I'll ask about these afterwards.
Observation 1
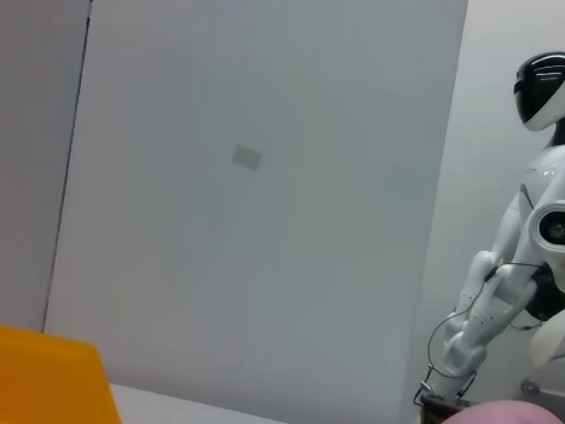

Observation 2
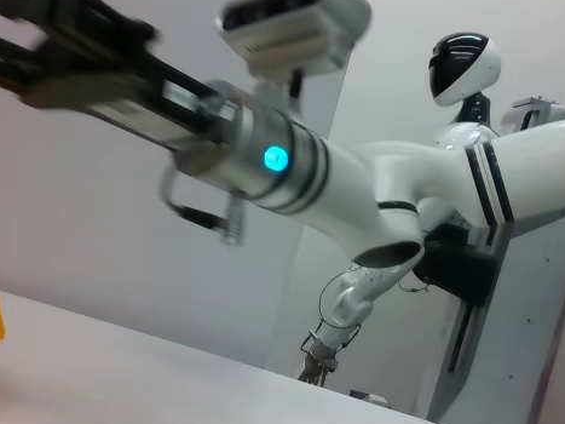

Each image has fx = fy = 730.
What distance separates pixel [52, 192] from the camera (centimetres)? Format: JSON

{"answer_cm": 83.2}

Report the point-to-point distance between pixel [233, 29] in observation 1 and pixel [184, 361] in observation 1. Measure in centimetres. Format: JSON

{"answer_cm": 36.4}

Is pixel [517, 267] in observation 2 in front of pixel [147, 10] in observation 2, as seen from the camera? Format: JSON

{"answer": false}

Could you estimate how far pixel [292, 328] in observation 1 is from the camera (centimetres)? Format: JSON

{"answer_cm": 79.0}

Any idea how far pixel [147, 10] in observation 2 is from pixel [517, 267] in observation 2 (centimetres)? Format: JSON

{"answer_cm": 145.7}

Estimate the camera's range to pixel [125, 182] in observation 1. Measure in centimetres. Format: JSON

{"answer_cm": 80.7}

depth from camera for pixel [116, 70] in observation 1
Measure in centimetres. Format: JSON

{"answer_cm": 80.4}

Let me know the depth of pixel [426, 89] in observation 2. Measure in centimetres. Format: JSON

{"answer_cm": 259.0}

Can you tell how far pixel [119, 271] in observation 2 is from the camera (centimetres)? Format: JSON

{"answer_cm": 83.7}

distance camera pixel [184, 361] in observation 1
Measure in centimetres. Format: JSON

{"answer_cm": 80.3}

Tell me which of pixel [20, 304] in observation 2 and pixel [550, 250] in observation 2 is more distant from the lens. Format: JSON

{"answer": "pixel [550, 250] in observation 2"}

